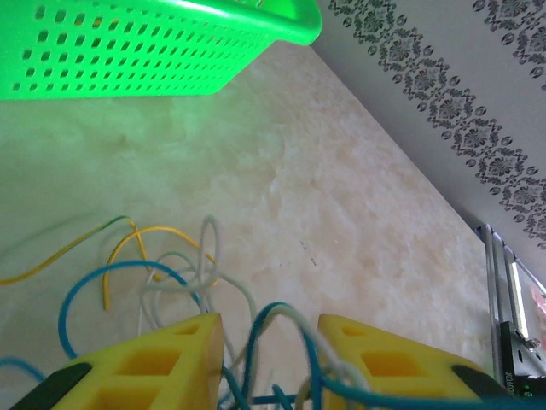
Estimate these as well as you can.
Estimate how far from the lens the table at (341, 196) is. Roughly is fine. Its depth is about 32 cm.
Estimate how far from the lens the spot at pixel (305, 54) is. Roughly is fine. Its depth is about 47 cm.
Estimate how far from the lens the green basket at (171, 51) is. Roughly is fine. Its depth is about 19 cm.
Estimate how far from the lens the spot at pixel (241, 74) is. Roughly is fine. Its depth is about 33 cm.
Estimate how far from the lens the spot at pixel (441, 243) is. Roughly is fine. Its depth is about 41 cm.
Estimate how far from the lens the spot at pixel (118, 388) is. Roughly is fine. Its depth is about 6 cm.
